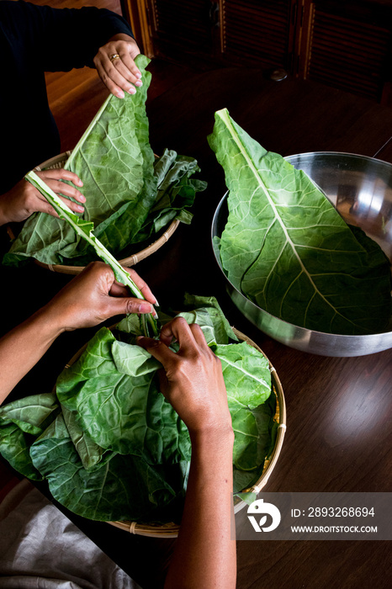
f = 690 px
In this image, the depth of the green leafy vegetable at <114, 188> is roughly 1.155 m.
